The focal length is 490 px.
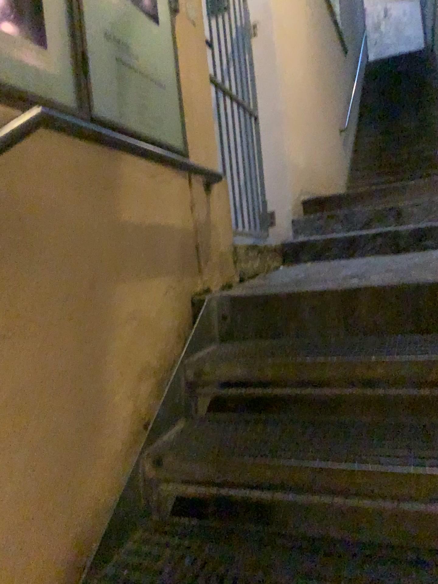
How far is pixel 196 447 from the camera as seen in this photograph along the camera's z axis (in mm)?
1292

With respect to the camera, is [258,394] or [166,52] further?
[166,52]

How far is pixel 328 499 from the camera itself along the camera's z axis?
1.09m

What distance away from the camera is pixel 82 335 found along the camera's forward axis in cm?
121

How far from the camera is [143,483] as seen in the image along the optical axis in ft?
4.05

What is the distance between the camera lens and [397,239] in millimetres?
2963

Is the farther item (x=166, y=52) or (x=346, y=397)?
(x=166, y=52)

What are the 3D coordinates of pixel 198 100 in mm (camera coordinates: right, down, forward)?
(-82, -776, 2041)

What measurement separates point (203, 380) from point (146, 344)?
21 centimetres

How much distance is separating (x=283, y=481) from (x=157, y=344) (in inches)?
25.3

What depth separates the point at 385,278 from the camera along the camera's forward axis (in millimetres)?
2178

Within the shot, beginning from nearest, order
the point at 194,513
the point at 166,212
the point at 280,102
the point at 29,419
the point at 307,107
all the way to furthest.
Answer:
the point at 29,419 < the point at 194,513 < the point at 166,212 < the point at 280,102 < the point at 307,107

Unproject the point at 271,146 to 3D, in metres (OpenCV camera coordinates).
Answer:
(0.39, -1.03, 3.58)

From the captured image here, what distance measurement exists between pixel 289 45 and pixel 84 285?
3756mm

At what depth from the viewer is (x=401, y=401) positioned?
50.5 inches

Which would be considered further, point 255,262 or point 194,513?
point 255,262

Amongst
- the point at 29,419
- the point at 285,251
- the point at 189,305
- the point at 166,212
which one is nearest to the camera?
the point at 29,419

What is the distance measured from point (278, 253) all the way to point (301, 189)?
1.12m

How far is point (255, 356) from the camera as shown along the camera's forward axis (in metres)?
1.51

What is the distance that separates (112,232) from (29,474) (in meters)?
0.68

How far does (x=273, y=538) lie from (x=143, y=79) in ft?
4.66

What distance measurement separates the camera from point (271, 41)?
141 inches

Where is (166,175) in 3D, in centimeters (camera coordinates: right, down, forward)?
(-18, -40, 175)
